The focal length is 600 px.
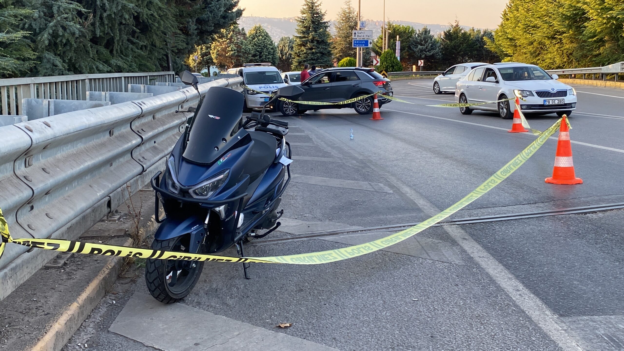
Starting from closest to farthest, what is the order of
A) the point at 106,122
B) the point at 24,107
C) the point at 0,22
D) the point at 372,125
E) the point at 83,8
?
1. the point at 106,122
2. the point at 24,107
3. the point at 0,22
4. the point at 83,8
5. the point at 372,125

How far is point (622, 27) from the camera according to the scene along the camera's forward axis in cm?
3528

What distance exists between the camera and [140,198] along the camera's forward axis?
6309 millimetres

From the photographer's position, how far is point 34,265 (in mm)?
4117

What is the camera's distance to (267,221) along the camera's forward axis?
516cm

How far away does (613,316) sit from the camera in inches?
151

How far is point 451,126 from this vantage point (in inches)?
587

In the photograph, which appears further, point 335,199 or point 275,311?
point 335,199

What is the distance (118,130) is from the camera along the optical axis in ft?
19.3

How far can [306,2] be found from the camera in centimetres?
6625

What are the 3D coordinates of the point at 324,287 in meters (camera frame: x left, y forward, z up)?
(-0.10, 4.48, -0.83)

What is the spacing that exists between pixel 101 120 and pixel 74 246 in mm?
2259

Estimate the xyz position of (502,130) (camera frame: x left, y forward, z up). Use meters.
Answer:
(-4.37, 13.84, 1.03)

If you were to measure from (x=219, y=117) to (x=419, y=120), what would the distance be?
42.5ft

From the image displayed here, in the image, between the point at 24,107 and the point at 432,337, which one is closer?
the point at 432,337

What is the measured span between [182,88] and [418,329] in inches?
396

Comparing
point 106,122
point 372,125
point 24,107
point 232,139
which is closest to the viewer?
point 232,139

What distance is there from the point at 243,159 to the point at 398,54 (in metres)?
64.5

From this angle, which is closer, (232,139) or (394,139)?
(232,139)

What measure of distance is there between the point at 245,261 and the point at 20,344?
58.8 inches

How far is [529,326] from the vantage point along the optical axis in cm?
372

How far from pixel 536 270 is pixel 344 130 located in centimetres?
1070

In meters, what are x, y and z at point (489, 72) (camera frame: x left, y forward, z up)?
(-5.27, 17.81, 3.06)
